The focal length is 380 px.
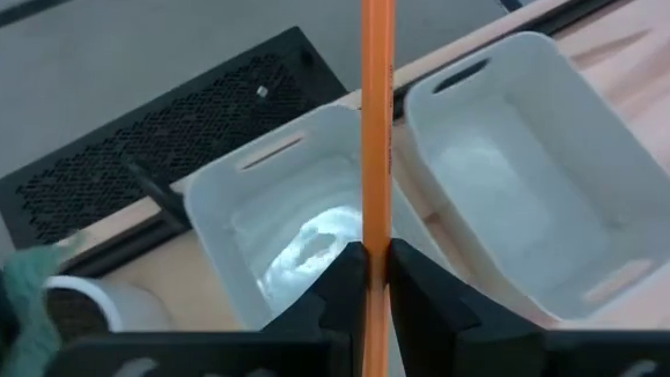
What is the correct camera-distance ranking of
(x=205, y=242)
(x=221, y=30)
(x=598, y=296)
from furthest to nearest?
(x=221, y=30), (x=598, y=296), (x=205, y=242)

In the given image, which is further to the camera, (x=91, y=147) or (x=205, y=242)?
(x=91, y=147)

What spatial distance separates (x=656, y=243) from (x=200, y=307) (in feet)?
1.159

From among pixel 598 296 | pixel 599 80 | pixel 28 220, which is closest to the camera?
pixel 598 296

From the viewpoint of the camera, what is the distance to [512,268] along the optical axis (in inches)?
12.39

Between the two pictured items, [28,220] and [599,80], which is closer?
[599,80]

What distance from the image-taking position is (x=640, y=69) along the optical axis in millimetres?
376

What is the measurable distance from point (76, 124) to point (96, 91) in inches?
4.67

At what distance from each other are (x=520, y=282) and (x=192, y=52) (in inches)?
47.53

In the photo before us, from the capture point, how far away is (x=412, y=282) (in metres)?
0.079

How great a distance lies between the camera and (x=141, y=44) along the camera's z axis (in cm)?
122.3

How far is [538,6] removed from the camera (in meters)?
0.386

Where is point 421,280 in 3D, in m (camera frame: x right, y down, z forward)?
(0.018, 0.019, 0.078)

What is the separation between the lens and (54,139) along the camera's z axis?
112.4cm

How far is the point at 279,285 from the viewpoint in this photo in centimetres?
30.8

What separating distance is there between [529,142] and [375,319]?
0.313 m

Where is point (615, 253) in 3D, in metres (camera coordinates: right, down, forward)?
(0.239, 0.056, 0.312)

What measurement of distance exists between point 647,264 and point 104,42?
147.3 cm

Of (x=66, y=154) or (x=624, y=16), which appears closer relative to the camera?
(x=624, y=16)

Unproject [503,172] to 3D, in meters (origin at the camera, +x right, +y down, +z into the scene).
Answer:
(0.155, -0.014, 0.341)

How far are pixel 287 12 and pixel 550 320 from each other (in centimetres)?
125.5

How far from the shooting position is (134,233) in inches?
12.17

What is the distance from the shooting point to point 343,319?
62mm
